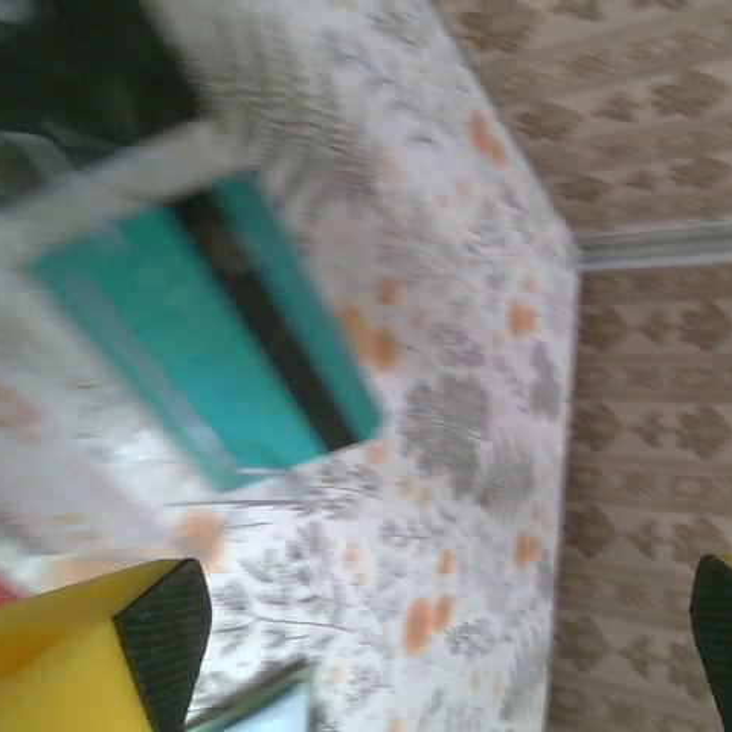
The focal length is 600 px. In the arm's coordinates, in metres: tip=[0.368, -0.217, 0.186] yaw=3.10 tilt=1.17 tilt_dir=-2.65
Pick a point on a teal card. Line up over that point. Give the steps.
Teal card: pixel (203, 351)
Going straight down, the gripper lands at: (11, 515)
Offset right in the image ≈ 0.022 m
Offset up in the image ≈ 0.041 m
Image right, in the arm's axes = (cos(yaw), sin(yaw)) = (cos(3.10), sin(3.10)) = (-0.999, 0.042)
Image up, in the arm's axes = (-sin(yaw), cos(yaw)) = (-0.042, -0.999)
Move = offset right * image right + offset up * image up = 0.022 * (-0.999, 0.042) + 0.041 * (-0.042, -0.999) = (-0.024, -0.040) m
Target = tip + move = (0.368, -0.217) + (-0.024, -0.040) = (0.344, -0.257) m
Distance to move = sqrt((-0.024)^2 + (-0.040)^2) = 0.047 m
Already lined up (within 0.02 m)? 0.047 >= 0.02, so no
